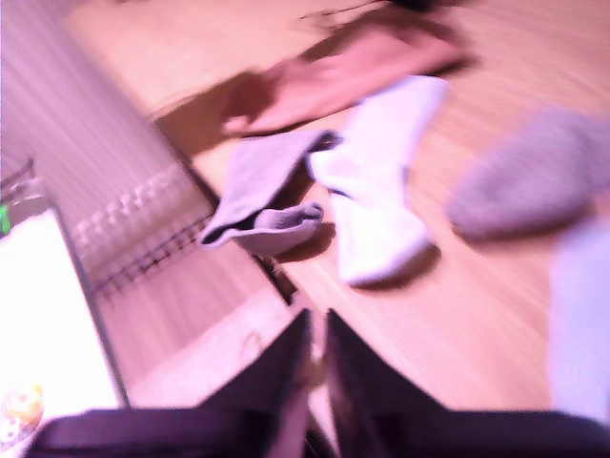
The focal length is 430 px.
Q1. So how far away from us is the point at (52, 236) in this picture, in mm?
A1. around 459 millimeters

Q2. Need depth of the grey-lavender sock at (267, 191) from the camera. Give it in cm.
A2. around 35.8 centimeters

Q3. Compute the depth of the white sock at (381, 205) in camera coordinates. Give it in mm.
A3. around 348 millimeters

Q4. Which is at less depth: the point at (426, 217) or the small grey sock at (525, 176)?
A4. the small grey sock at (525, 176)

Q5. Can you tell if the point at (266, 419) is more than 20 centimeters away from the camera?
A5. no

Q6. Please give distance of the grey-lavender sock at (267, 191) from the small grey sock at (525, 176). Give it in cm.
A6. around 19.2 centimeters

